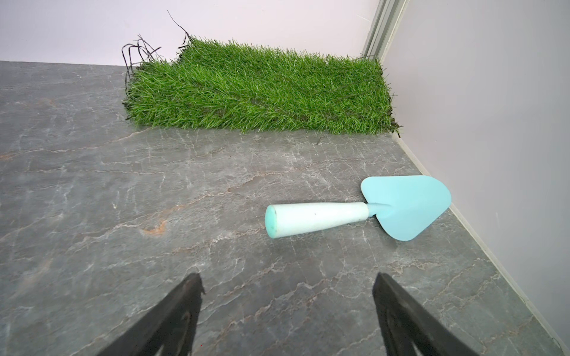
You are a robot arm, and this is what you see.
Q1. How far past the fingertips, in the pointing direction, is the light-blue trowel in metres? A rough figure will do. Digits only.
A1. 0.09

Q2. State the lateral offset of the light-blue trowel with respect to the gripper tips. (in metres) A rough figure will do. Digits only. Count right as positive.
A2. 0.06

